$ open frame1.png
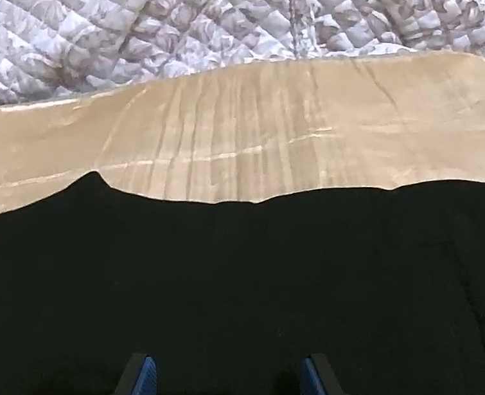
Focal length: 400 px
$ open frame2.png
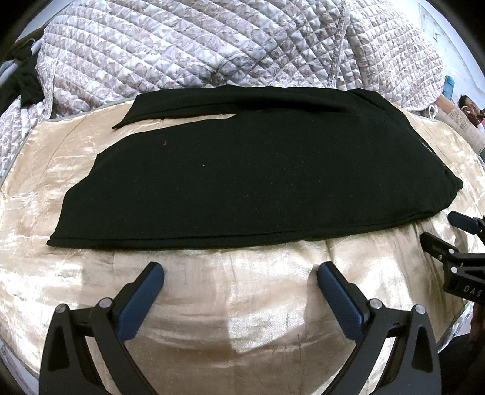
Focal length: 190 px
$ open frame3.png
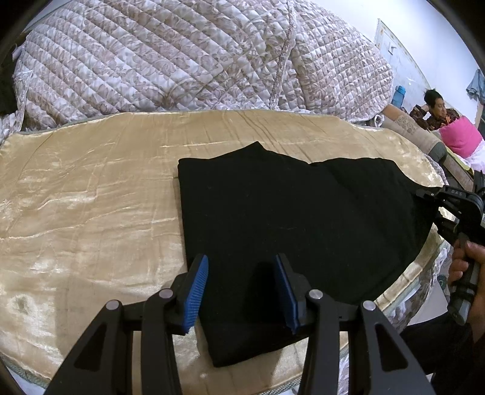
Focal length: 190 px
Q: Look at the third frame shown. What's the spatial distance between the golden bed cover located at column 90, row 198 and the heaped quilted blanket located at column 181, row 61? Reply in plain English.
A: The straight-line distance between the golden bed cover located at column 90, row 198 and the heaped quilted blanket located at column 181, row 61 is 36.9 centimeters.
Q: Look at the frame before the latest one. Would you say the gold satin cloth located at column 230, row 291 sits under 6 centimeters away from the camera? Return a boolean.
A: false
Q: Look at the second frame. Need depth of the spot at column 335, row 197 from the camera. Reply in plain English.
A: The spot at column 335, row 197 sits 13.3 centimeters from the camera.
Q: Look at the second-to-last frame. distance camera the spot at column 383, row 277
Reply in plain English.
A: The distance between the lens and the spot at column 383, row 277 is 9.4 centimeters.
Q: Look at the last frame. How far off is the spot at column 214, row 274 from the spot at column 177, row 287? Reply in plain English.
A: Taking depth into account, the spot at column 177, row 287 and the spot at column 214, row 274 are 4.4 centimeters apart.
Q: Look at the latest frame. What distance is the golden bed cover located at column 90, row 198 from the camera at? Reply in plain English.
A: The camera is separated from the golden bed cover located at column 90, row 198 by 15.4 centimeters.
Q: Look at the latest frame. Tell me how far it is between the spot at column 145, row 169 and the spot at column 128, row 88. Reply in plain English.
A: From the spot at column 145, row 169 to the spot at column 128, row 88 it is 30.0 centimeters.
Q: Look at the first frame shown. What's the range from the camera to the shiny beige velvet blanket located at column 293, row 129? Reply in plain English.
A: The estimated depth of the shiny beige velvet blanket located at column 293, row 129 from the camera is 29.0 centimeters.
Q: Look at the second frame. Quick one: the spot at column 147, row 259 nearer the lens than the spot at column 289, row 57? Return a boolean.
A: true
